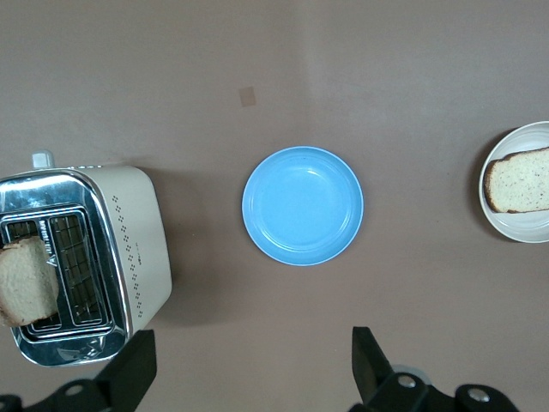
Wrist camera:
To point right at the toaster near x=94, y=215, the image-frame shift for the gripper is up.
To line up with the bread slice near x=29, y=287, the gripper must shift left.
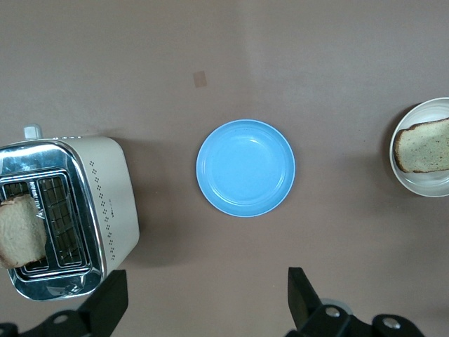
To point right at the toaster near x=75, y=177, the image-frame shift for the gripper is up.
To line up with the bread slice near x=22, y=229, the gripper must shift left.
